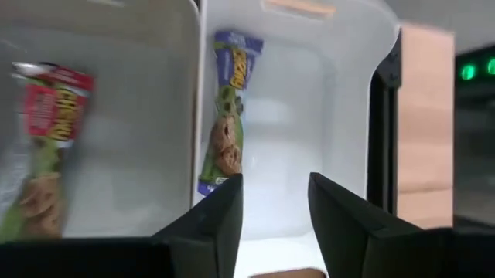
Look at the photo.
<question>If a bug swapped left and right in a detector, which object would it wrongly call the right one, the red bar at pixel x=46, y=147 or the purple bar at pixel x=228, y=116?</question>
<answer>the red bar</answer>
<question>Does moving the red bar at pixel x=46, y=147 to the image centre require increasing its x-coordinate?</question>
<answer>yes</answer>
